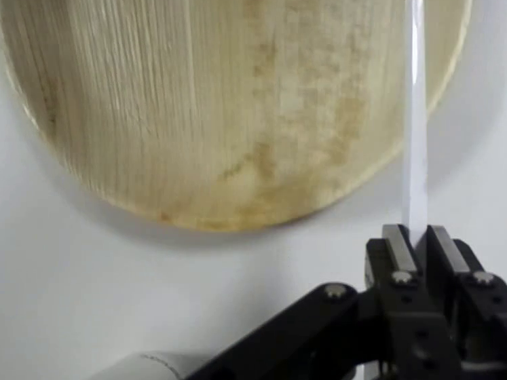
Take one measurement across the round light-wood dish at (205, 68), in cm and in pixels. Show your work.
Physical size: about 22.4 cm
Edge pixels: (19, 93), (440, 93)
Apparent size = 440 - 19 = 421 px
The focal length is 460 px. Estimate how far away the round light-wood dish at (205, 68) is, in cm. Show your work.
Distance = focal length * physical size / apparent size = 460 * 22.4 / 421 = 24.5 cm
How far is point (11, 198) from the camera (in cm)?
27.8
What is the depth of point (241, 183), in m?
0.257
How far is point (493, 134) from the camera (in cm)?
26.0
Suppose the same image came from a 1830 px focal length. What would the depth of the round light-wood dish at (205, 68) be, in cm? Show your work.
Distance = focal length * physical size / apparent size = 1830 * 22.4 / 421 = 97.4 cm
